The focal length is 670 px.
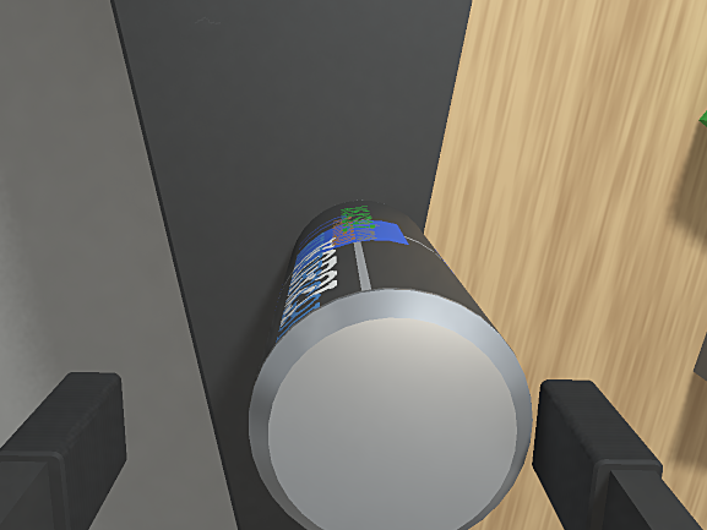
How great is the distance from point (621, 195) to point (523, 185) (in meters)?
0.037

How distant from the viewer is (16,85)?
0.806 meters

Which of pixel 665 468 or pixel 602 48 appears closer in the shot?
pixel 602 48

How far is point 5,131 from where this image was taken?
32.20 inches

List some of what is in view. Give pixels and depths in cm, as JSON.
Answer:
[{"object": "can", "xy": [384, 389], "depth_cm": 11.9}]

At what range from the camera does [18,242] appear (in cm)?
84.9

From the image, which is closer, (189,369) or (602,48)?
(602,48)

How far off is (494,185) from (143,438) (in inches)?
31.26

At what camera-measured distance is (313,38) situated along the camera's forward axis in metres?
0.234

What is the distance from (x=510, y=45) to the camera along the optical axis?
23.6cm

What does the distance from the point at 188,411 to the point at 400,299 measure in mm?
844

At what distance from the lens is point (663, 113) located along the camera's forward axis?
24.3 centimetres

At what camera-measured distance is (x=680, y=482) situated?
276 mm

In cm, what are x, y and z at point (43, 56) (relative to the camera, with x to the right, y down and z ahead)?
(-37.5, -25.2, 80.0)

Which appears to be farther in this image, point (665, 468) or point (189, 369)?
point (189, 369)

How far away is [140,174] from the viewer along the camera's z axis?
83.5 cm

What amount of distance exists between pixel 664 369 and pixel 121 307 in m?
0.741

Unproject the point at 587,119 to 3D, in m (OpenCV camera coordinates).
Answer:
(0.084, -0.053, 0.243)
